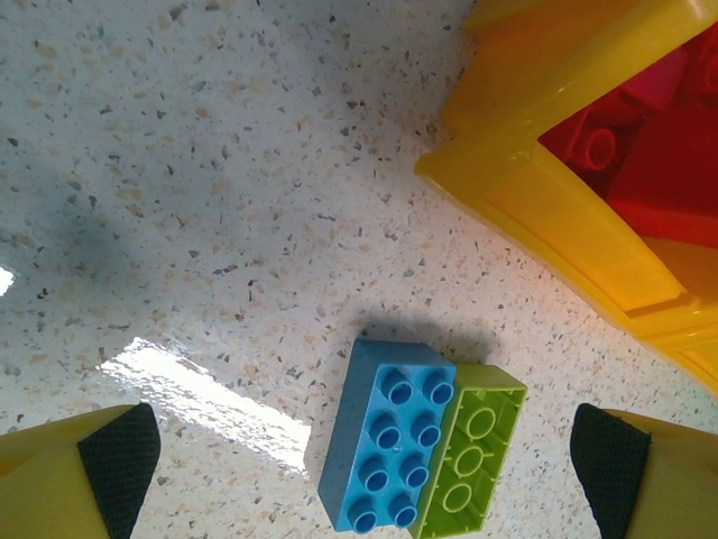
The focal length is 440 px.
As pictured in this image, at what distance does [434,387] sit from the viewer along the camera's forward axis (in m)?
0.142

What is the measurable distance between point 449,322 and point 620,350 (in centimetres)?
11.1

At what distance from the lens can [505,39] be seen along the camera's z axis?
126mm

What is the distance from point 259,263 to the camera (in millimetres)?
133

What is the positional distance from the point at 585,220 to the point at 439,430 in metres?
0.082

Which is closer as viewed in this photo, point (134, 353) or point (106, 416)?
point (106, 416)

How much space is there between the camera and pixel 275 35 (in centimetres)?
11.8

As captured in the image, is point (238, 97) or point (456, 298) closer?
point (238, 97)

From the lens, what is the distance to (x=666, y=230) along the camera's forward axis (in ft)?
0.453

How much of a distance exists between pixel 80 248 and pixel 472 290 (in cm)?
13.0

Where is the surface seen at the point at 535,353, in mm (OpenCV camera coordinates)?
(78, 37, 193)

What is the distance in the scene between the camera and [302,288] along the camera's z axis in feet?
0.460

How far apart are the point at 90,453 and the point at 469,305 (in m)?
0.133

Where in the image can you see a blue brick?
(387, 449)

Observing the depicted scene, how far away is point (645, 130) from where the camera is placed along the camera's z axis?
136 millimetres

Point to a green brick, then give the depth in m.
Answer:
(471, 466), 0.165 m

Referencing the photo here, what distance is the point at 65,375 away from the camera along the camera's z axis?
0.390 feet

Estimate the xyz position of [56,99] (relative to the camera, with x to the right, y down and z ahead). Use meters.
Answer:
(-0.072, -0.040, 0.103)

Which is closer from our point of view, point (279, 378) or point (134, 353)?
point (134, 353)
